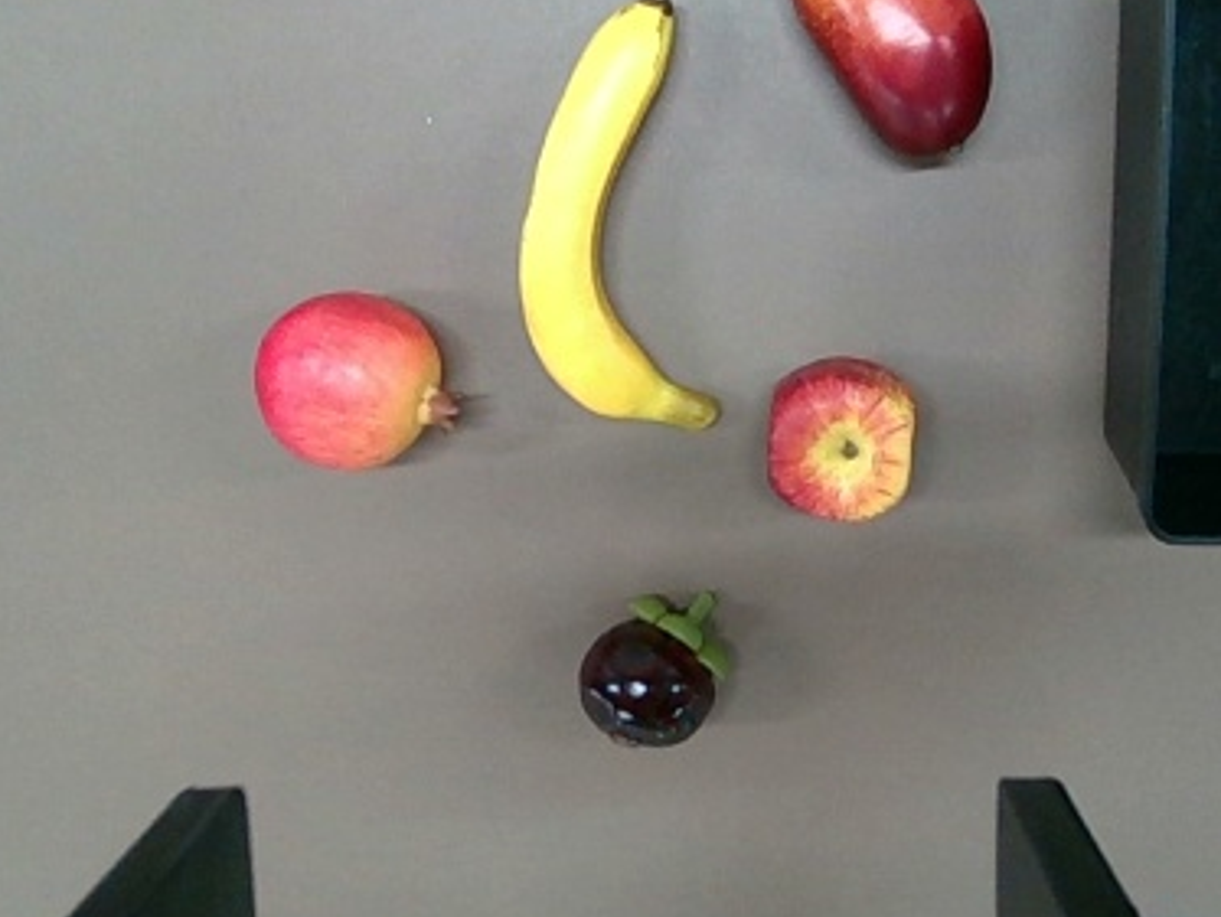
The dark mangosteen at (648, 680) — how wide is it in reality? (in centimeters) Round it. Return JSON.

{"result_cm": 7}

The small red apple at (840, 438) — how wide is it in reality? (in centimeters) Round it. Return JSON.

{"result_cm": 6}

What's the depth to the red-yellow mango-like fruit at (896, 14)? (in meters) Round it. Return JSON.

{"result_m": 0.50}

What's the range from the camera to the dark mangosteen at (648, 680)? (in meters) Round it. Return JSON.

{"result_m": 0.55}

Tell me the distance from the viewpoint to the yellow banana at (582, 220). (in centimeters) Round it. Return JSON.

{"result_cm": 54}

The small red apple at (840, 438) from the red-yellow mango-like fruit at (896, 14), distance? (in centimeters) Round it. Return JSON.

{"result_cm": 17}

